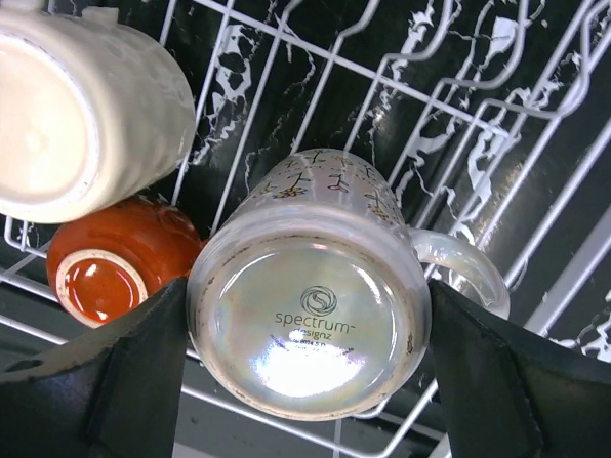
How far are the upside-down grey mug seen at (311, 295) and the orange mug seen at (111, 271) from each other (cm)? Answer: Around 13.3 centimetres.
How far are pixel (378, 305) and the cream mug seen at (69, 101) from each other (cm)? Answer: Around 13.6 centimetres.
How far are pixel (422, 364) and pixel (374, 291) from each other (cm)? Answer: Around 21.5 centimetres.
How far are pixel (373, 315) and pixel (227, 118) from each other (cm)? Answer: Around 18.1 centimetres.
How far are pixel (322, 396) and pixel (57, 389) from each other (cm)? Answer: Around 8.9 centimetres.
